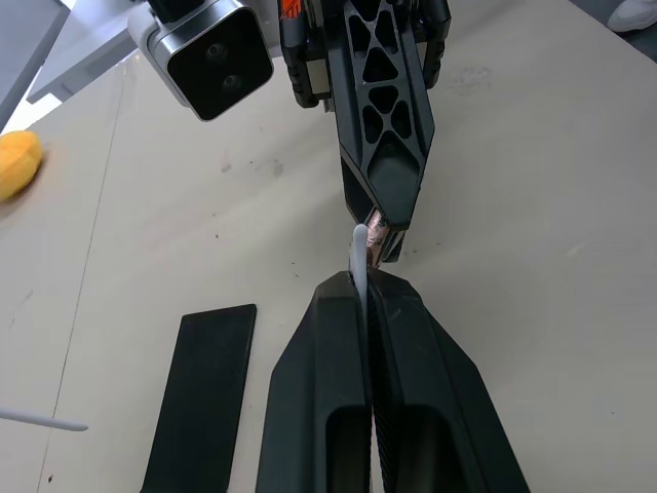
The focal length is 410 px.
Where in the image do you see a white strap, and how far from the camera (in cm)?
(358, 258), 9.4 cm

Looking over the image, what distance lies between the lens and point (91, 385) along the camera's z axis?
28.0 cm

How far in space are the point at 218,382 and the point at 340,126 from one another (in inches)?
6.46

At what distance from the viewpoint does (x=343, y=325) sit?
6.8 cm

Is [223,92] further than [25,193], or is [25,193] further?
[25,193]

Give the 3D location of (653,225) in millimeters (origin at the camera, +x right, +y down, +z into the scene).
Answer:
(135, -8, 165)

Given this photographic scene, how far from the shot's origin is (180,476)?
0.665ft

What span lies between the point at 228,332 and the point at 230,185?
0.135 m

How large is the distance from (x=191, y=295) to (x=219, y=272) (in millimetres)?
26

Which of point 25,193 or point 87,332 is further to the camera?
point 25,193

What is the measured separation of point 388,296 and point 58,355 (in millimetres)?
343

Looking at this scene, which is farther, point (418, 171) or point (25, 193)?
point (25, 193)

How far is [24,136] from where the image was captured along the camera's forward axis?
0.517 meters

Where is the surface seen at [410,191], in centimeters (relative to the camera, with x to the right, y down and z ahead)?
(2.4, -1.5, 11.8)

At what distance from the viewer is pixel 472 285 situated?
0.610ft

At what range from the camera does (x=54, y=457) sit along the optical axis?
25.8cm

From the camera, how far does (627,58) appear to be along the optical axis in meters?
0.217

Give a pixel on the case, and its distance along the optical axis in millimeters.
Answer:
(379, 234), 121 millimeters

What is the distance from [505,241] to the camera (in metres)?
0.191
